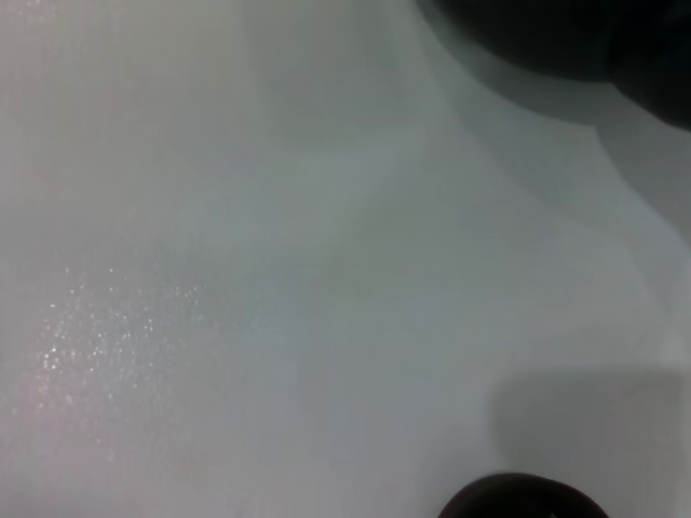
What is the distance between the point at (235,328) and the point at (191,226), measured point to point, in mm?
Answer: Straight line: 37mm.
What is the distance between the point at (576,247) and the point at (14,245), measured point to point, in mm?
Answer: Straight line: 185mm.
What is the distance between the point at (579,264) and the point at (201,167), measured point to point, in mm?
Answer: Straight line: 132mm.
What's the range from the camera to the point at (201,167), in mm?
Answer: Depth: 221mm.
